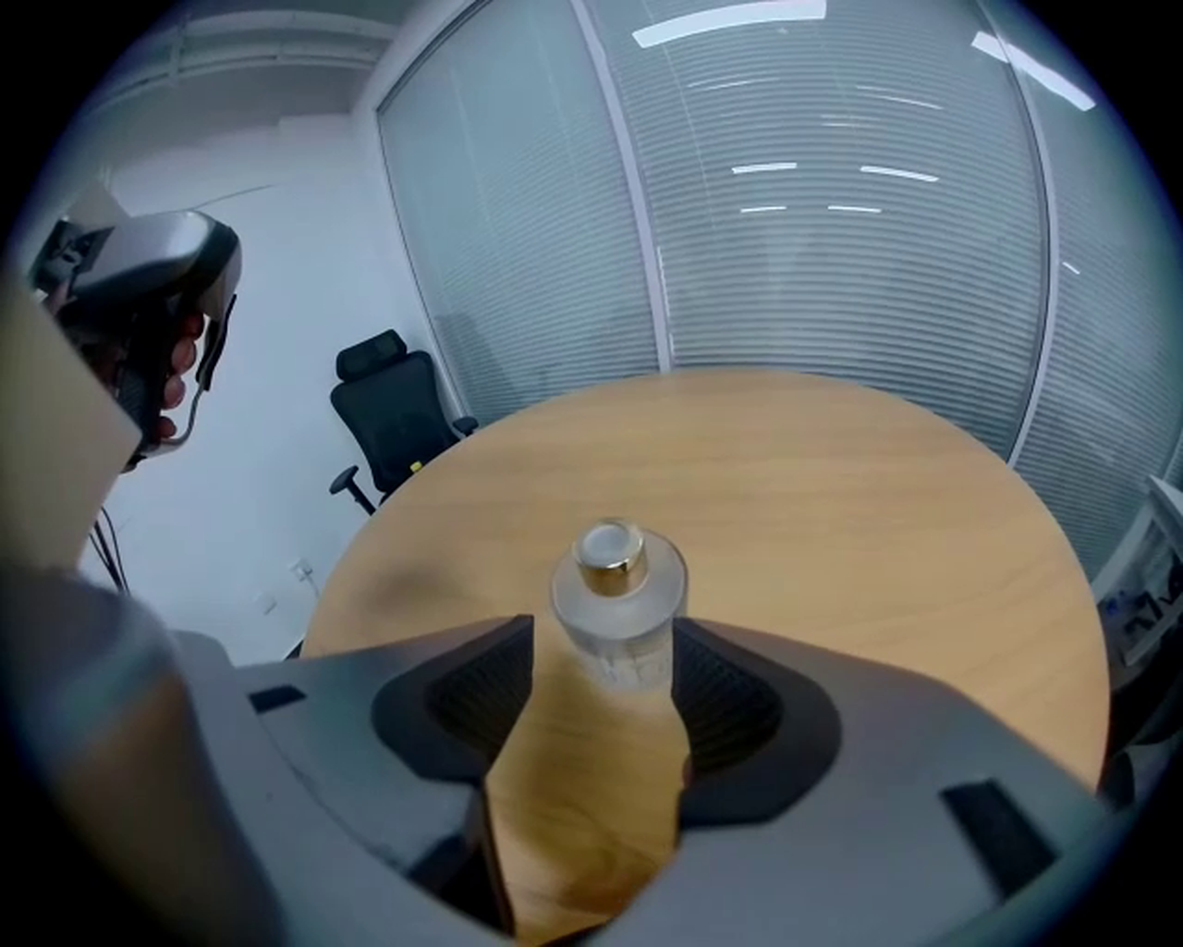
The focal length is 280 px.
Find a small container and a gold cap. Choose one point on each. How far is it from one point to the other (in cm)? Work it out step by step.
Small container: at (618, 590), depth ≈ 11.2 cm
Gold cap: at (610, 550), depth ≈ 11.1 cm
Gap across the image ≈ 1.8 cm
Depth gap = 11.2 − 11.1 = 0.1 cm
Total distance = √(gap across the image² + depth gap²) = √(1.8² + 0.1²) = 1.8 cm
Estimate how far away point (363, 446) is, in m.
1.099
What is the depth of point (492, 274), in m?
0.838
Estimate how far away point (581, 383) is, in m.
0.959
